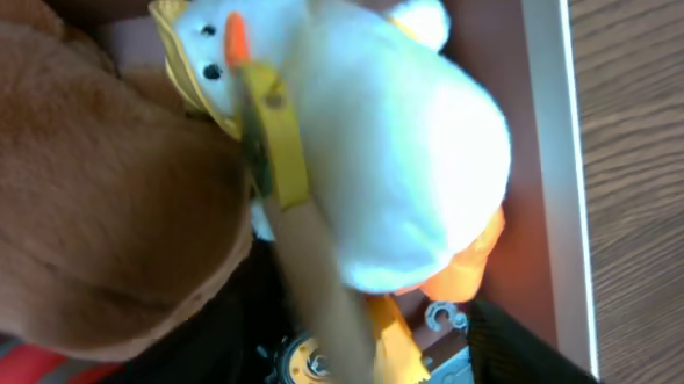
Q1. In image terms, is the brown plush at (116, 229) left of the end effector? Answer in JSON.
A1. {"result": true}

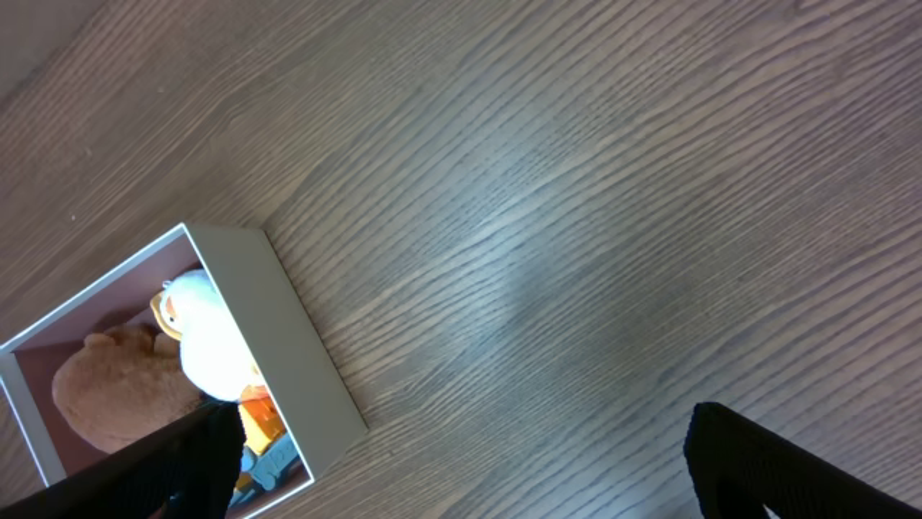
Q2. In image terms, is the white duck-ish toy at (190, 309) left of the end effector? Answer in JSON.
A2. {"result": true}

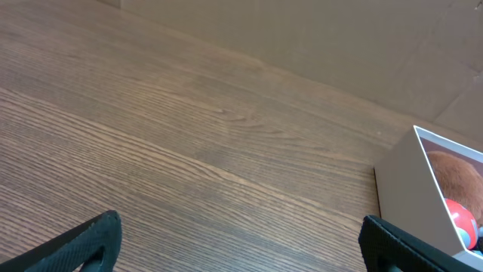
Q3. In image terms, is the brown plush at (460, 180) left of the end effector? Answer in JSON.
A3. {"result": false}

